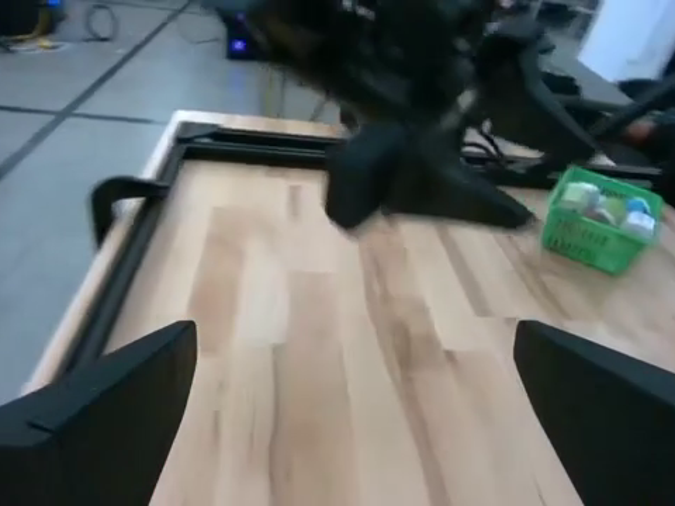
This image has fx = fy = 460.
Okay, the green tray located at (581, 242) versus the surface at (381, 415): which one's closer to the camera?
The surface at (381, 415).
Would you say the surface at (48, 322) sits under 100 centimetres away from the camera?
No.
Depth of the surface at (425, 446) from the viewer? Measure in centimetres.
About 31.5 centimetres.
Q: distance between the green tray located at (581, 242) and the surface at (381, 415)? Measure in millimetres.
About 337 millimetres.
